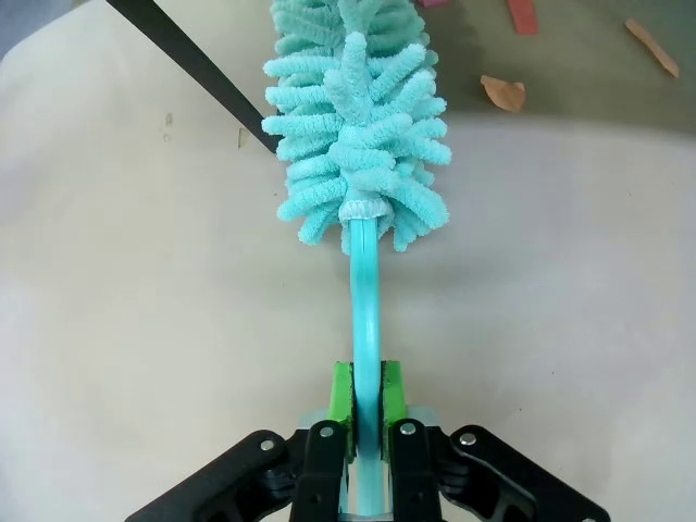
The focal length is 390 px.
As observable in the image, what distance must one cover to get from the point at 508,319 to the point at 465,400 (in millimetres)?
49

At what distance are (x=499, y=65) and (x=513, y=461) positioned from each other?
0.211 m

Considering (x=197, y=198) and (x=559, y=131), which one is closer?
(x=559, y=131)

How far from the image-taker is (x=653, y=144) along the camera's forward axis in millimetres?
179

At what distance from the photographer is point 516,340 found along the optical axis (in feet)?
0.627

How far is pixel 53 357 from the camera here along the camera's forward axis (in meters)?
0.245

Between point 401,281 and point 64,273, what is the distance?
0.248 m

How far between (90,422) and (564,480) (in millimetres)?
326

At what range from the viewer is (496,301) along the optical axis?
0.636ft

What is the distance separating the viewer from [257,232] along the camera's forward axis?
218 mm

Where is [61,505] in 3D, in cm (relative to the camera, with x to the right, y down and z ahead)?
(-26.4, 21.7, 24.4)

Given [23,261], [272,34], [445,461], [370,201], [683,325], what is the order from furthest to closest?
[23,261], [272,34], [683,325], [370,201], [445,461]

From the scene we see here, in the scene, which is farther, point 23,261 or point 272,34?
point 23,261

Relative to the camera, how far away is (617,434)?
176 mm

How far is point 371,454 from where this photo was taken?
0.127 metres

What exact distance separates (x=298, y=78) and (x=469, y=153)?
0.362ft

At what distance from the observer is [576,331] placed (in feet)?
0.607

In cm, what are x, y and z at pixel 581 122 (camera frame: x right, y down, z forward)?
(13.7, -8.7, 18.9)

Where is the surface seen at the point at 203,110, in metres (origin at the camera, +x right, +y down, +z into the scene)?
(-0.093, -0.104, 0.229)

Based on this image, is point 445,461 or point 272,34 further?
point 272,34

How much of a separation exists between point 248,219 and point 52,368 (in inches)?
8.31

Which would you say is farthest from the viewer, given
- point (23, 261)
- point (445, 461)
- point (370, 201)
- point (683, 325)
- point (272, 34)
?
point (23, 261)

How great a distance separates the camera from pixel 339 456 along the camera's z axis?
0.094 m
